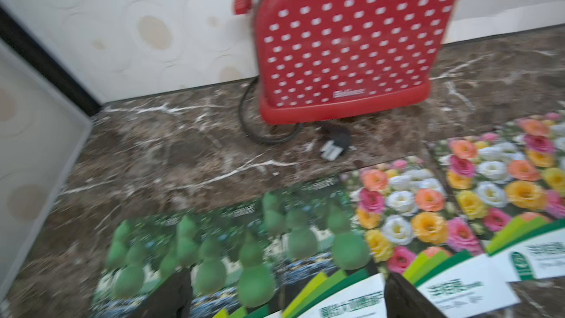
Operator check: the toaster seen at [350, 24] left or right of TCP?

Right

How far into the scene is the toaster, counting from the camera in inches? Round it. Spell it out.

Ten inches

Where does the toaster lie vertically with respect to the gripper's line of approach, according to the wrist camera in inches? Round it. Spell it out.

Up: four inches

